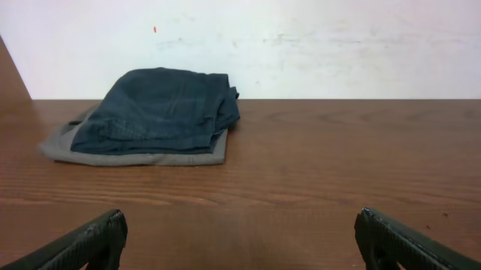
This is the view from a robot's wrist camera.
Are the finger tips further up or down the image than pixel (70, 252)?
up
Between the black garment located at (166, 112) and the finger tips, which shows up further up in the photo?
the black garment located at (166, 112)
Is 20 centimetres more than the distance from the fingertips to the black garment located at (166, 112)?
no
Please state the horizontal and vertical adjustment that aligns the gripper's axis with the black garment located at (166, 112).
14.0 centimetres to the left; 8.7 centimetres down
